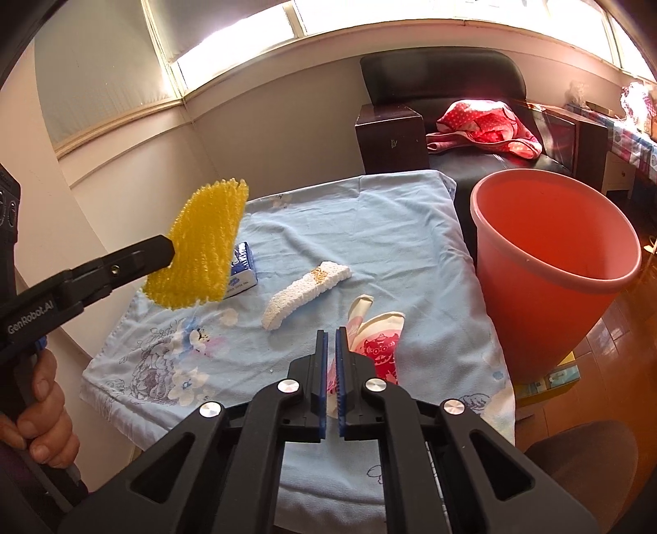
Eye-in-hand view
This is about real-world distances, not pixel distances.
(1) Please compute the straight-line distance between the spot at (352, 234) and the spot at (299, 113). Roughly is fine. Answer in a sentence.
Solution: The spot at (299, 113) lies at a distance from the spot at (352, 234) of about 1152 mm.
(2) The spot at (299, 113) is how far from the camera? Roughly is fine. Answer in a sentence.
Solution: From where the picture was taken, the spot at (299, 113) is about 1147 mm away.
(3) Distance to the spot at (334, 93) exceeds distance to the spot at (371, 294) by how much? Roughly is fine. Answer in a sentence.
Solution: Subtracting the depth of the spot at (371, 294) from that of the spot at (334, 93) gives 824 mm.
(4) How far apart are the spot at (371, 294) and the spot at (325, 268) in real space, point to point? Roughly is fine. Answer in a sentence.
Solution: The direct distance between the spot at (371, 294) and the spot at (325, 268) works out to 56 mm.
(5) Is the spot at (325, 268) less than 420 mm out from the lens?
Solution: yes
